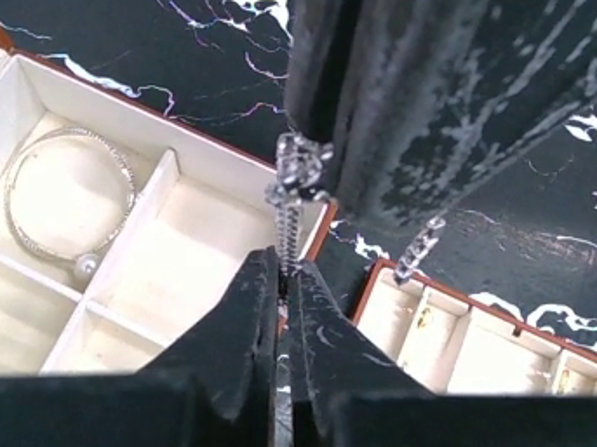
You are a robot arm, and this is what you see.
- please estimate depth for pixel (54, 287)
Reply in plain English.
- Looking through the camera, pixel (54, 287) is about 31 centimetres away.
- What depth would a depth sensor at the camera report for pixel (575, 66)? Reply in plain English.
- The distance between the lens and pixel (575, 66) is 6 centimetres.
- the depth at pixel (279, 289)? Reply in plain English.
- In this image, the depth of pixel (279, 289) is roughly 12 centimetres.
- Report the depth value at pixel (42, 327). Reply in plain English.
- In camera coordinates, pixel (42, 327) has a depth of 33 centimetres.
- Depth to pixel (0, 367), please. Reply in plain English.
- Looking through the camera, pixel (0, 367) is about 33 centimetres away.
